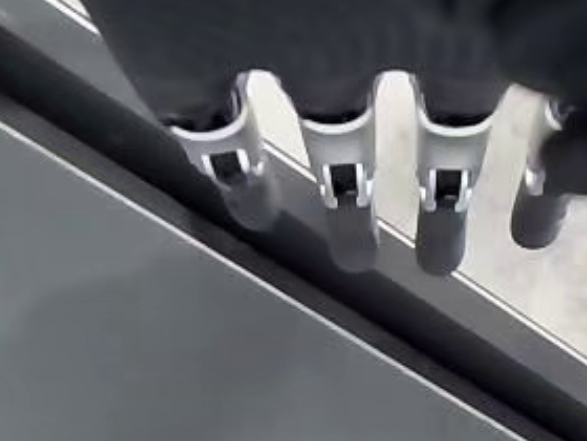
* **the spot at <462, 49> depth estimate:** 7.5 centimeters
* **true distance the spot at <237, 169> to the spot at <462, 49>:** 8.3 centimeters
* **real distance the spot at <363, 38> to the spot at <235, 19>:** 1.4 centimeters
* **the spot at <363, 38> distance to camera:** 7.8 centimeters
